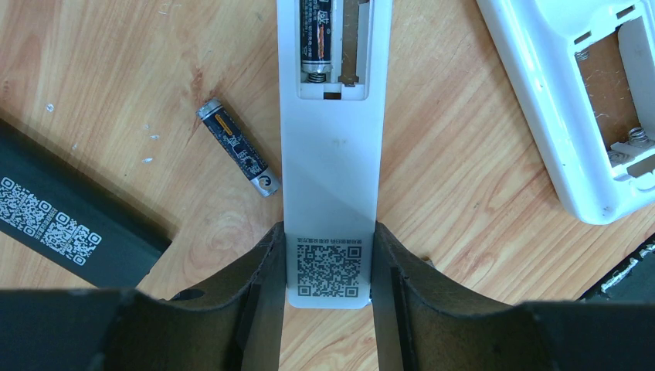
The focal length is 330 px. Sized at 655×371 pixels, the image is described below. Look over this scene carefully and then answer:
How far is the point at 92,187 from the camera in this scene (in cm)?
13.7

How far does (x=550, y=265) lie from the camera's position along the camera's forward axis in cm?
16.0

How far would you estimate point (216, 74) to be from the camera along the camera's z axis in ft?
0.414

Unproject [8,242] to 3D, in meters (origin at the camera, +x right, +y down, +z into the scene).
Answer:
(-0.149, 0.025, 0.152)

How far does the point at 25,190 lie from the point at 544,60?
7.61 inches

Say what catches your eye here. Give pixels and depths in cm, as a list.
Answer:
- white remote (330, 170): 11.8 cm

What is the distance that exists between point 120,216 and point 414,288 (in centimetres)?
12.2

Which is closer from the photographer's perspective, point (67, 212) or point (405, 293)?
point (405, 293)

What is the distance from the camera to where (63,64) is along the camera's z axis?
0.406 ft

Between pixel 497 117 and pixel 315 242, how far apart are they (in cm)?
8.8

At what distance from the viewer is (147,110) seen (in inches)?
5.15

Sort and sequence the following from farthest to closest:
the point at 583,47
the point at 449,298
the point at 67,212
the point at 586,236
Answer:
the point at 586,236, the point at 67,212, the point at 583,47, the point at 449,298

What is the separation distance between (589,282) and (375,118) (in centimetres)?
14.4

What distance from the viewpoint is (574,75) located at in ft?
0.352

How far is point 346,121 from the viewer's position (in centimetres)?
11.2

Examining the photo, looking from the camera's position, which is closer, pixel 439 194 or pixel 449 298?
pixel 449 298

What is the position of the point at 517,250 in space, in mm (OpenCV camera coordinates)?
(87, 30, 157)

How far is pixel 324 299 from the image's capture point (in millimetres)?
137
